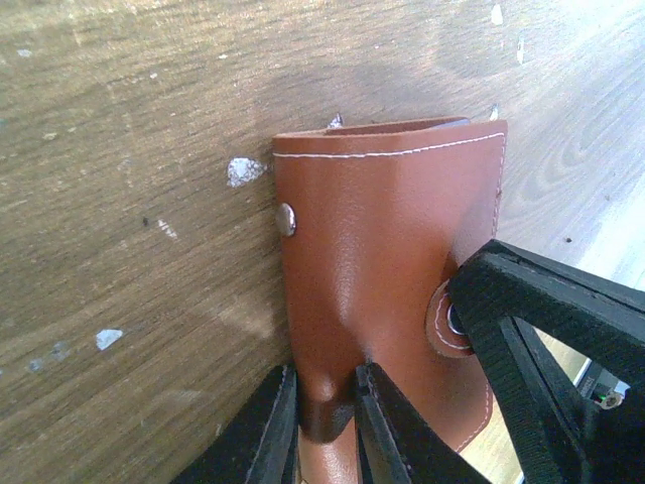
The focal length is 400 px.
depth reading for the spot at pixel (348,217) ... 8.0 centimetres
sensor-to-spot at pixel (157,410) distance ... 7.6 centimetres
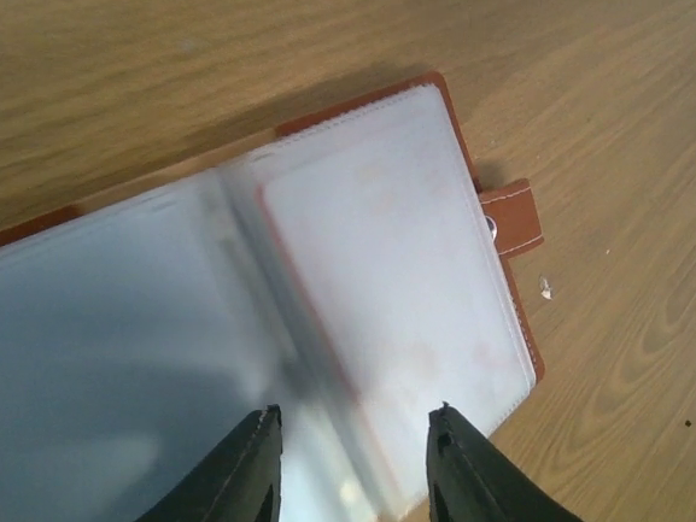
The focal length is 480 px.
depth reading for the spot at pixel (182,230) ... 9.6 centimetres
sensor-to-spot at pixel (50,247) distance ... 8.6 centimetres
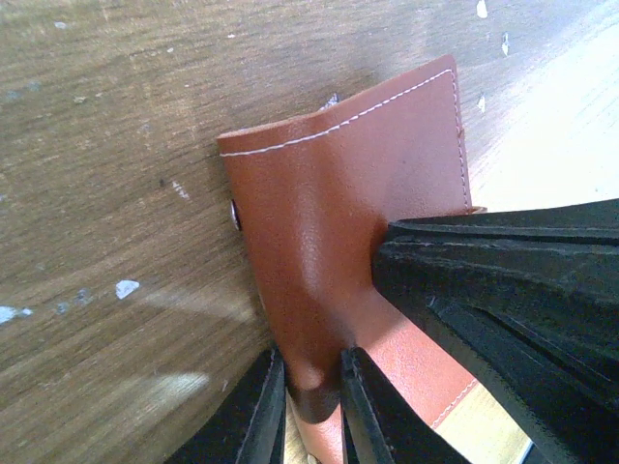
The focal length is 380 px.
depth reading for the spot at pixel (288,377) ... 9.0 centimetres
sensor-to-spot at pixel (535,263) distance ... 6.4 centimetres
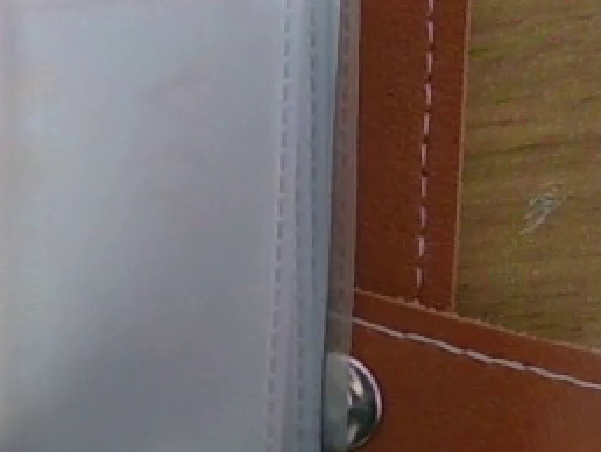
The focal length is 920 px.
depth reading for the spot at pixel (324,292) ... 8.4 centimetres
sensor-to-spot at pixel (478,215) distance ... 9.4 centimetres
